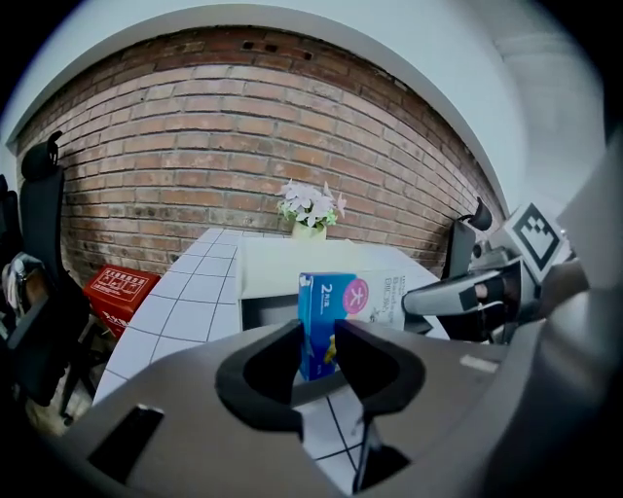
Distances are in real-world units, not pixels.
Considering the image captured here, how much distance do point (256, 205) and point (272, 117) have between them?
0.280m

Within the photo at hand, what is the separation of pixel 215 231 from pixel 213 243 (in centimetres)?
8.7

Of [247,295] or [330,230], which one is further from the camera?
[330,230]

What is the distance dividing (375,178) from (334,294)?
0.543 m

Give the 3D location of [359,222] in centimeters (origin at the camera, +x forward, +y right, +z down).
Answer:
(57.4, 18.6, -10.6)

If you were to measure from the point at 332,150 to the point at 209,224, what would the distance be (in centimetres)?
47.6

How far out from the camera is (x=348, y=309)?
0.114 meters

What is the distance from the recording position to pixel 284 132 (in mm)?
371

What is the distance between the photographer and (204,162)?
347 millimetres

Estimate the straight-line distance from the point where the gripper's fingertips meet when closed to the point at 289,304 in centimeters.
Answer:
13.3

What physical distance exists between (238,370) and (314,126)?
547mm

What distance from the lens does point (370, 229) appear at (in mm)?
601

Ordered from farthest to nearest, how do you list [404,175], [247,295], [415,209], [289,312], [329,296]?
[415,209] → [404,175] → [289,312] → [247,295] → [329,296]

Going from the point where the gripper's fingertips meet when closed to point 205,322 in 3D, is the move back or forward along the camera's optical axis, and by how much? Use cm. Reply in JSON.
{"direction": "forward", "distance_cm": 5.5}

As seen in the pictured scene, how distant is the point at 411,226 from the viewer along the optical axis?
0.657 meters

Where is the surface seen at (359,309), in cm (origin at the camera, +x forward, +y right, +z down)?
(11.8, 4.0, 5.3)

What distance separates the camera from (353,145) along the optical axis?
43.4cm

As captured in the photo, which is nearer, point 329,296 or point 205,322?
point 329,296

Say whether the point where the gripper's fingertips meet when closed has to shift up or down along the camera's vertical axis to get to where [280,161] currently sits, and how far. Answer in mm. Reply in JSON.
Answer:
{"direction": "up", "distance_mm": 320}

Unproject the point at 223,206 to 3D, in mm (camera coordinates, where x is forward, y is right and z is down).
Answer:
(421, -291, -135)

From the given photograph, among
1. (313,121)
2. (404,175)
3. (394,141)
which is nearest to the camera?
(313,121)

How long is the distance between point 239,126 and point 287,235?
38.2 centimetres

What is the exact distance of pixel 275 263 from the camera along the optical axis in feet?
0.695

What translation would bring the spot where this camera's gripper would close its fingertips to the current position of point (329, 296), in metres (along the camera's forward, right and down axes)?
(0.000, 0.004, -0.016)

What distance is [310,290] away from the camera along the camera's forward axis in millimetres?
106

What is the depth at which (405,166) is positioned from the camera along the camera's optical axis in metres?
0.510
